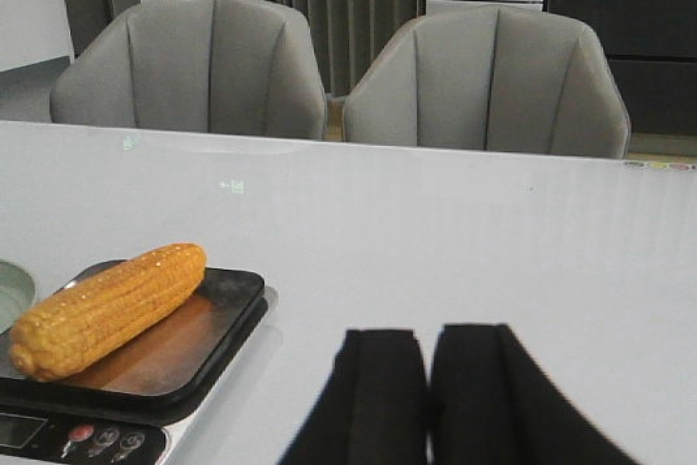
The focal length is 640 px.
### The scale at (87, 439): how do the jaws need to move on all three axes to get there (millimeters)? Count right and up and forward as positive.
(-174, -165, +174)

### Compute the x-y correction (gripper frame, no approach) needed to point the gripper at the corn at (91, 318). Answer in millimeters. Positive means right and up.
(-184, -118)

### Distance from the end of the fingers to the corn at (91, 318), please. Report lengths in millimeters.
307

